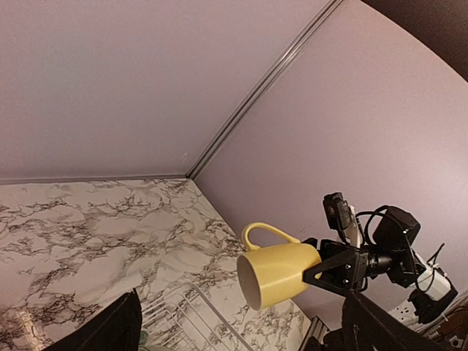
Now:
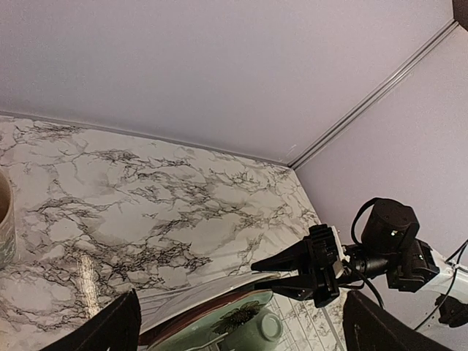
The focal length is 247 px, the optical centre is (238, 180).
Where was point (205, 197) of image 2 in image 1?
[85, 236]
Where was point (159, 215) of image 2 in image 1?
[36, 268]
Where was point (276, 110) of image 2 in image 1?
[149, 122]
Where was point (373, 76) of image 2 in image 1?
[257, 63]
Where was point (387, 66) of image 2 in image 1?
[272, 49]
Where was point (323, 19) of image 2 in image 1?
[179, 10]
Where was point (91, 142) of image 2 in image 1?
out of view
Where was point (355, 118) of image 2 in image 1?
[247, 112]
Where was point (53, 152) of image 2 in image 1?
out of view
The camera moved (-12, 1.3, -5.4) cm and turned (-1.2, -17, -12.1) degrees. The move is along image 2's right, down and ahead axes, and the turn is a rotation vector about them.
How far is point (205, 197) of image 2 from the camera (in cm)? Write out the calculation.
In image 1: (85, 236)
Lens distortion: too large to triangulate
Depth ≈ 58.8 cm
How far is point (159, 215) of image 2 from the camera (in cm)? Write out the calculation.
In image 1: (36, 268)
Lens distortion: too large to triangulate
Depth ≈ 47.3 cm
